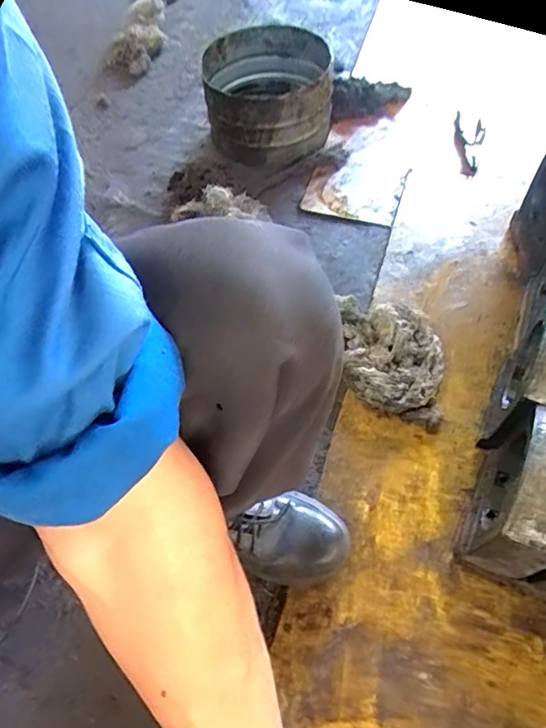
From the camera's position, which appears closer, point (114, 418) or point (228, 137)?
point (114, 418)

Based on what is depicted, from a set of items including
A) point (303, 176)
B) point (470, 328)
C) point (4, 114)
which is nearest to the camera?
point (4, 114)

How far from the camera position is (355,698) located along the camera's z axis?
0.58m

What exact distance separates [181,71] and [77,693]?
1.06 metres

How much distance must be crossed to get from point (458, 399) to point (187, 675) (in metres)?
0.56

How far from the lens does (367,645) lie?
1.975 ft

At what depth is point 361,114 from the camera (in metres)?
0.89

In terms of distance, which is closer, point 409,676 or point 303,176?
point 409,676

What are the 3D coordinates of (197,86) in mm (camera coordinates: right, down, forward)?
(-147, -539, 1025)

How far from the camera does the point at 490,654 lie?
0.59m

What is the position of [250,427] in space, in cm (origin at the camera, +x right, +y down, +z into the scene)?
(-1.2, 3.4, 28.3)

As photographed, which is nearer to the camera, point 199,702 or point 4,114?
point 4,114

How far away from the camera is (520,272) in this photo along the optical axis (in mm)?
777

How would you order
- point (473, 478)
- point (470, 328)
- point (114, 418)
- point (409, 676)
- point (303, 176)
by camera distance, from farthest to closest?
point (303, 176) → point (470, 328) → point (473, 478) → point (409, 676) → point (114, 418)

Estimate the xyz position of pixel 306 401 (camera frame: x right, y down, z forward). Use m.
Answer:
(0.020, 0.022, 0.311)

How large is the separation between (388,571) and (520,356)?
1.050 ft

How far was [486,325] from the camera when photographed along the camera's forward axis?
2.536ft

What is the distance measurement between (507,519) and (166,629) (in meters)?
0.37

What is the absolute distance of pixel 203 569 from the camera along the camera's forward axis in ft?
0.89

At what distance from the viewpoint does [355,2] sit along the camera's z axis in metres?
1.05

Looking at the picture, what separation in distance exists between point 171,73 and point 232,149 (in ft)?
0.91

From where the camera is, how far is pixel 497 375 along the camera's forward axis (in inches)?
28.27

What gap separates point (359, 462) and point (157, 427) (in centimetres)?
51.0
